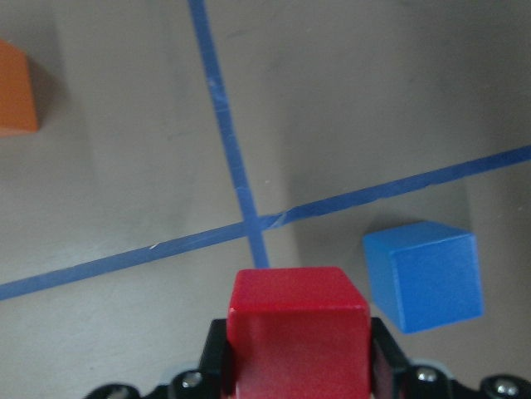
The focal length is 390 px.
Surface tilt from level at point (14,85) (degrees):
89
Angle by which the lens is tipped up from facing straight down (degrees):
7
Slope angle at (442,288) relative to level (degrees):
1
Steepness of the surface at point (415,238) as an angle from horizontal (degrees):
90
